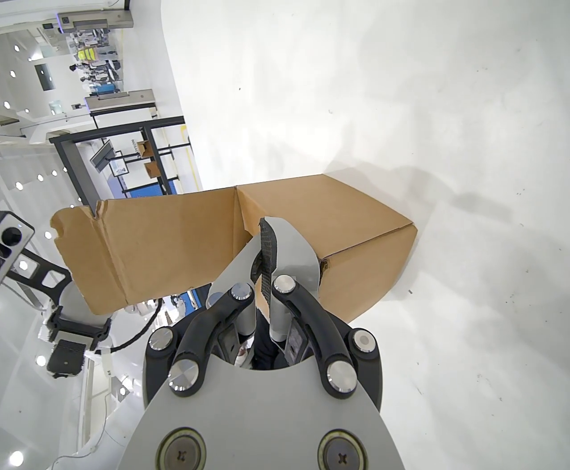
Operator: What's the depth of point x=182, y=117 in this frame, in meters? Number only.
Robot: 1.12
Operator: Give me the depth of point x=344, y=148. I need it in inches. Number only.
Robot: 6
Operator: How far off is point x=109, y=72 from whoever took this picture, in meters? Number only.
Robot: 3.64
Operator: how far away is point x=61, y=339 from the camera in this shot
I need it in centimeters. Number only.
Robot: 17
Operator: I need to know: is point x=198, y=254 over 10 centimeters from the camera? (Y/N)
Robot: Y
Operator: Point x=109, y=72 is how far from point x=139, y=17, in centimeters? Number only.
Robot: 184
